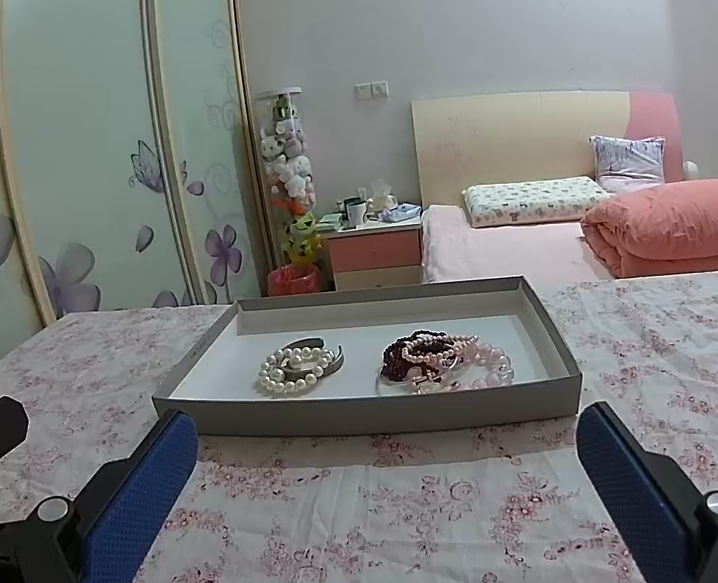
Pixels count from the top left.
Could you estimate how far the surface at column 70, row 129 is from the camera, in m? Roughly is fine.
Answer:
1.10 meters.
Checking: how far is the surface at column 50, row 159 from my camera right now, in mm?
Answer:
1022 millimeters.
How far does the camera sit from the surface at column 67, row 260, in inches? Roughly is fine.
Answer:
43 inches.
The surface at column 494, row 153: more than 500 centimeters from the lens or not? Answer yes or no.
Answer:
No.
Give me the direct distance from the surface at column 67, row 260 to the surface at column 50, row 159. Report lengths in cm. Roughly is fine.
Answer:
29 centimeters.
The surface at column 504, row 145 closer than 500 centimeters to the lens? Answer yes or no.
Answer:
Yes.
